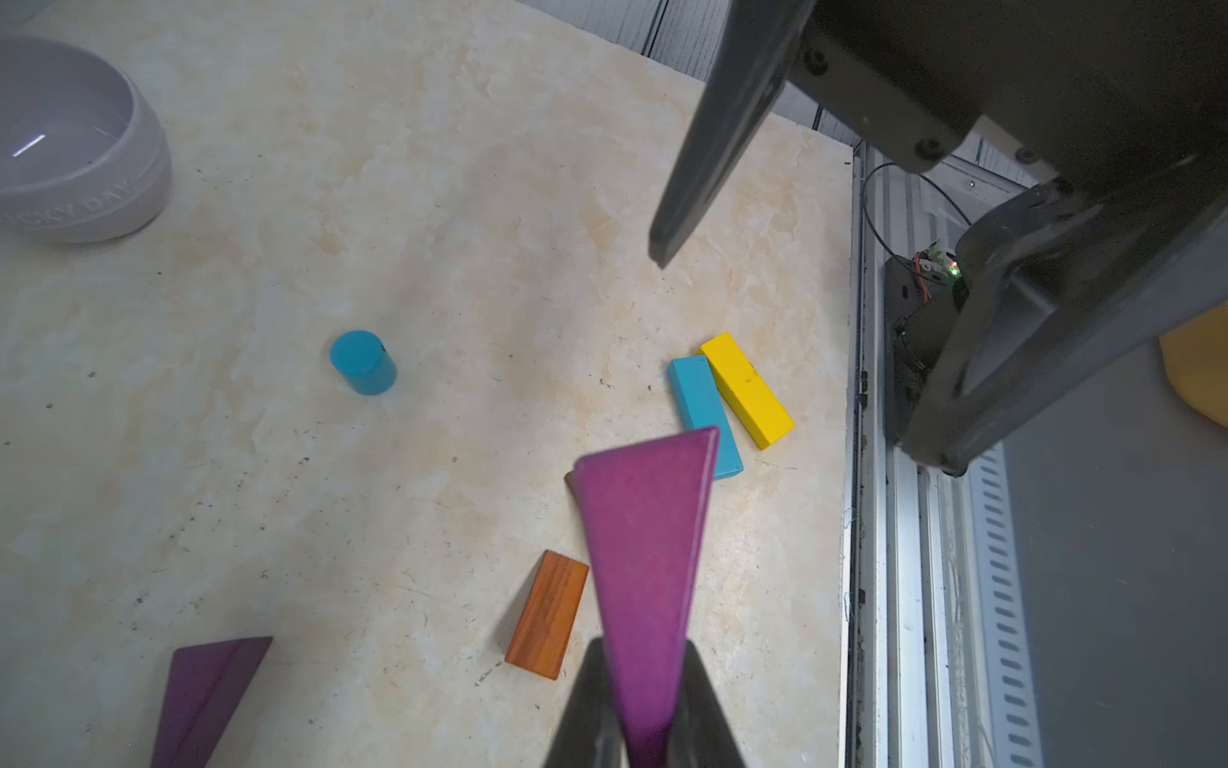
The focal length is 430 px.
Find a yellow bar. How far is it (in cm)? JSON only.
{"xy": [748, 395], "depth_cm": 32.5}
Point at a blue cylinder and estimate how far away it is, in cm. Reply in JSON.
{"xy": [360, 358], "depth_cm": 25.2}
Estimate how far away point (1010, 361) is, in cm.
9.4
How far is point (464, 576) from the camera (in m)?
0.250
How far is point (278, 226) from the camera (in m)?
0.304
